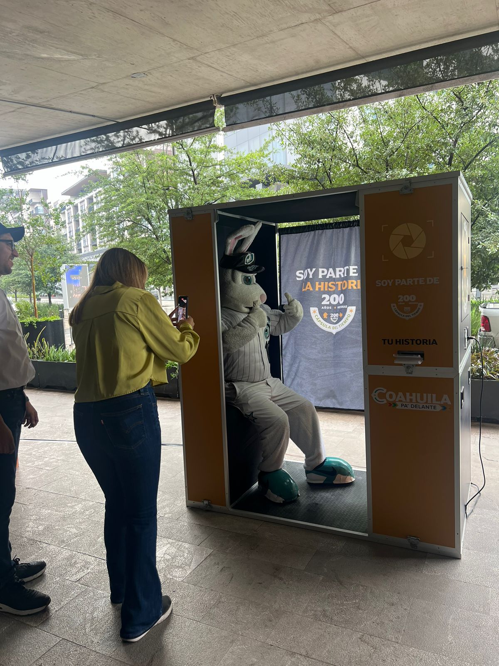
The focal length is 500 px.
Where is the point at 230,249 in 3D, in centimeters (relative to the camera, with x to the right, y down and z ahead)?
(-14, -62, 367)

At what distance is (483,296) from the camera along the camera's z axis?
40.5ft

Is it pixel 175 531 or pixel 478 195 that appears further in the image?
pixel 478 195

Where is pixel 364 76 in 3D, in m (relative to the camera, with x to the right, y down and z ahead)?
(0.91, -2.03, 3.91)

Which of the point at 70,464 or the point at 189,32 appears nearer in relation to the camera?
the point at 189,32

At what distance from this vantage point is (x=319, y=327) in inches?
181

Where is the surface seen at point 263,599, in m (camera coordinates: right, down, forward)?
(0.07, 1.40, 2.61)

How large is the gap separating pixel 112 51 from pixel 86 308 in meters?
2.20

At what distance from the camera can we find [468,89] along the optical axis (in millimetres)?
7199

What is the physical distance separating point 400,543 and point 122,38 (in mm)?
3707

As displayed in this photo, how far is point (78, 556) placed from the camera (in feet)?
10.3

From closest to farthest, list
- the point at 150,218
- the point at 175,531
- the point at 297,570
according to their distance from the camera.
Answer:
the point at 297,570 < the point at 175,531 < the point at 150,218

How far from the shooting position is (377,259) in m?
2.94

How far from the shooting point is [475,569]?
2.77 metres

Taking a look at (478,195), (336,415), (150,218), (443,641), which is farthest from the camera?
(150,218)

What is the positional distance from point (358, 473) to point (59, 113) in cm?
446

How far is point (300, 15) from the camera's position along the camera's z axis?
3039mm

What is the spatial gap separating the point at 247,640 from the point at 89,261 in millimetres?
10446

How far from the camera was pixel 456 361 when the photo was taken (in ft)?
9.10

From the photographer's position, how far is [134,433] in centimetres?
224

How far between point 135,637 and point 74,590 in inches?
24.8

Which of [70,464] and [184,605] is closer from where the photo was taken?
[184,605]

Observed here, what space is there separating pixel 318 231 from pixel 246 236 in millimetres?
903
